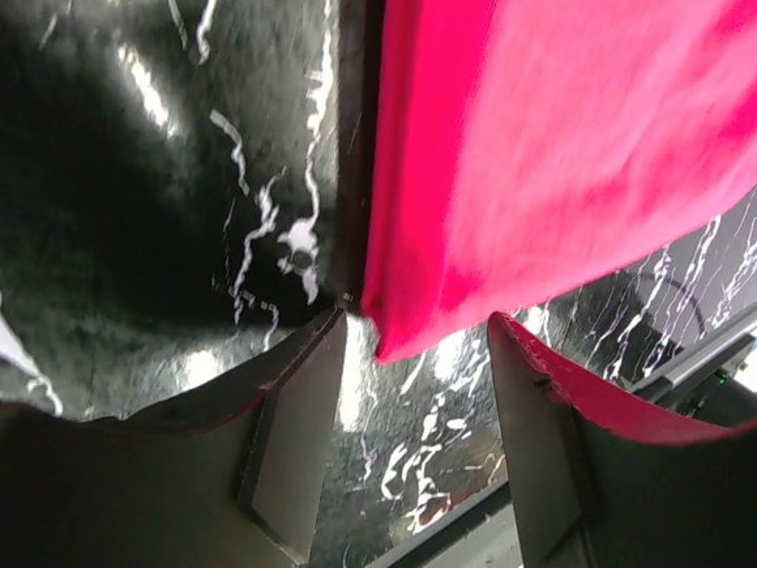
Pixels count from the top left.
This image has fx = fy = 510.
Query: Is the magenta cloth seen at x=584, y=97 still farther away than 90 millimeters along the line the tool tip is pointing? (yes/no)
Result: no
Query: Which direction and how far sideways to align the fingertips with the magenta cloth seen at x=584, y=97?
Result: right by 49 millimeters
